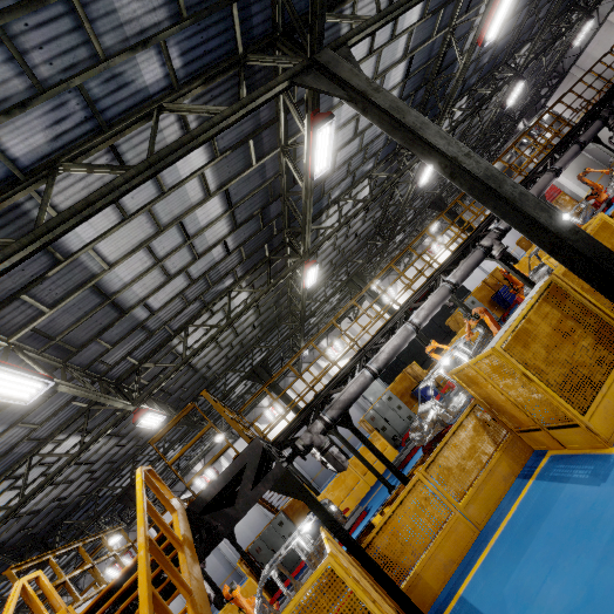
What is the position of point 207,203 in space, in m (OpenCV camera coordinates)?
(-2.45, -2.60, 9.46)

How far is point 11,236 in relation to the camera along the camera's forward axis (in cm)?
638

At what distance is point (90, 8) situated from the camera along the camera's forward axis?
4966mm

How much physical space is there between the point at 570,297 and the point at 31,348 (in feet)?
36.2

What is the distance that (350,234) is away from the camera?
65.8 feet

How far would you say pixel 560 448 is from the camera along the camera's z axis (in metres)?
6.70

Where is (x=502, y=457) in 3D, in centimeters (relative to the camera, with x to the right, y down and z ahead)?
(395, 304, 743)

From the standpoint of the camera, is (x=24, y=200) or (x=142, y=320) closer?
(x=24, y=200)

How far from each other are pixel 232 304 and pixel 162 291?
4373 mm

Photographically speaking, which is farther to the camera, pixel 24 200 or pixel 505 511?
pixel 505 511

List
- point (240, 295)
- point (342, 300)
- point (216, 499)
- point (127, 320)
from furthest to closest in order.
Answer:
point (342, 300)
point (240, 295)
point (127, 320)
point (216, 499)

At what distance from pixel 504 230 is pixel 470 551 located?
1028cm

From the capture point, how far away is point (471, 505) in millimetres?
7100

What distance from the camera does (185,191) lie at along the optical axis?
8.60 meters

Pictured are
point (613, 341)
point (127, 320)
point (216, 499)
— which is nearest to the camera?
point (613, 341)

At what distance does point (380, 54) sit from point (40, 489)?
15557 millimetres

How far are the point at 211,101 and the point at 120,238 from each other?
3402 mm

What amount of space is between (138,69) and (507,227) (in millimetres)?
12085

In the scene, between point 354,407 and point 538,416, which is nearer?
point 538,416

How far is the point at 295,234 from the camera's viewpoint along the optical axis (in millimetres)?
14399

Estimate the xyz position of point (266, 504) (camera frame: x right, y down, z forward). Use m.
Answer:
(-2.05, 10.21, 19.65)

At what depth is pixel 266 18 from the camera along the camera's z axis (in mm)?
6939

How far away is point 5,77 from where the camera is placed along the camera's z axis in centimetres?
486
